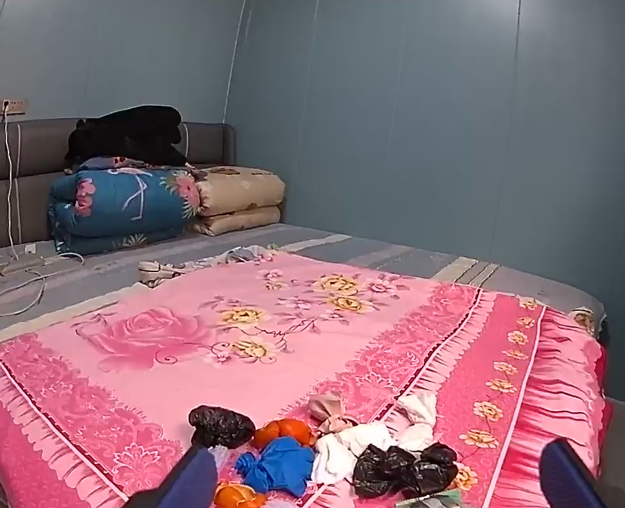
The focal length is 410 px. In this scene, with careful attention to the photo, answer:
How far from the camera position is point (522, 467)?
425mm

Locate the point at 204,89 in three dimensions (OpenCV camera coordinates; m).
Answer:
(-0.758, -1.145, 2.551)

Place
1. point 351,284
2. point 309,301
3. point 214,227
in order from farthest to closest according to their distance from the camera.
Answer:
point 214,227 > point 351,284 > point 309,301

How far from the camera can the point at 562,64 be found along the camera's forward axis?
144.7 cm

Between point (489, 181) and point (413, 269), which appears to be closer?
point (413, 269)

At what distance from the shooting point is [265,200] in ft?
7.401

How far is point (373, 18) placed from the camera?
6.538ft

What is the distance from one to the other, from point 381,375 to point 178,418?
1.170 feet

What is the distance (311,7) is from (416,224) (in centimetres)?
156.0

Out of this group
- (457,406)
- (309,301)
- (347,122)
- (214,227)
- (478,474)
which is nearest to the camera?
(478,474)

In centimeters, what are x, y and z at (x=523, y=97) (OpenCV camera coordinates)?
(91.5, -76.8, 158.4)

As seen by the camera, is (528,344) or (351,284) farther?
(351,284)

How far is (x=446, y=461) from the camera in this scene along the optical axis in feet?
1.299

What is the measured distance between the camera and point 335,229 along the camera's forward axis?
2.281 m

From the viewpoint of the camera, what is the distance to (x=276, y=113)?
2.469m

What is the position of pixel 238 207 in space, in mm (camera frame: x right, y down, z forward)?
(-386, -250, 2093)

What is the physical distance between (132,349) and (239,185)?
146.6 cm

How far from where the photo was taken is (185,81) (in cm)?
240.6

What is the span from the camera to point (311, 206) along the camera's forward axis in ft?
7.784

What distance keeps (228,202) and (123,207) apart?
61.4 centimetres

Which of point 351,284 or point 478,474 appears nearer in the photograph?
point 478,474

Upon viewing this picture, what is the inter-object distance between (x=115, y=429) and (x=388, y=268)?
1192 mm

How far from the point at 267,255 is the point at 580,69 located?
1.582 metres
